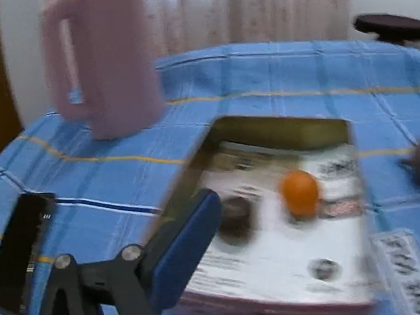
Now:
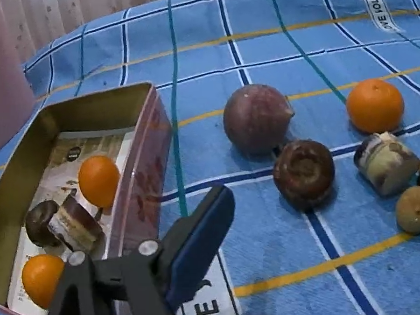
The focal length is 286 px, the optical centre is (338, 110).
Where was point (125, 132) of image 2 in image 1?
[300, 154]
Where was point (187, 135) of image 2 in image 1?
[367, 164]
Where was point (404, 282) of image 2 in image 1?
out of view
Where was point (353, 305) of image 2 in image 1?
out of view
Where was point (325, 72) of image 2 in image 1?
out of view
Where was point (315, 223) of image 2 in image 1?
out of view
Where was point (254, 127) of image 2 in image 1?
out of view
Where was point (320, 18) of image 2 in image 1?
out of view
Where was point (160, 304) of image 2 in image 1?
on the gripper
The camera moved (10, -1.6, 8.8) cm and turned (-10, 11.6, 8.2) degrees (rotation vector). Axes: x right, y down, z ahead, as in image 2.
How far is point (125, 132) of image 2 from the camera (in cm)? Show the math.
In image 1: (300, 154)
Lens distortion: too large to triangulate
Estimated depth ≈ 21.1 cm
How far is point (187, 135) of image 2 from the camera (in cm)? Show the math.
In image 1: (367, 164)
Lens distortion: too large to triangulate
Estimated depth ≈ 21.8 cm
